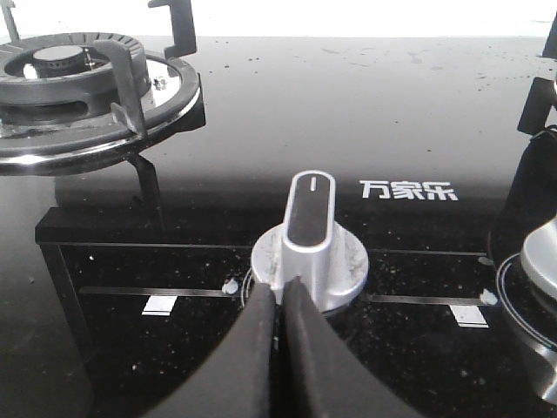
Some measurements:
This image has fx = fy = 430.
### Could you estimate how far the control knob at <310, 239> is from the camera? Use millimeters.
It's 133 mm away.

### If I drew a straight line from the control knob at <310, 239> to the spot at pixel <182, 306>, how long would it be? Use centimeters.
Somewhere around 6 cm.

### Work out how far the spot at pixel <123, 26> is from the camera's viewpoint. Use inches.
Around 22 in.

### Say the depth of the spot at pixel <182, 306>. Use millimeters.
About 167 mm from the camera.

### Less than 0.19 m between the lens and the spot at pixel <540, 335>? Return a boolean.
True

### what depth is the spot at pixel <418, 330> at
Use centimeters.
Its depth is about 16 cm.

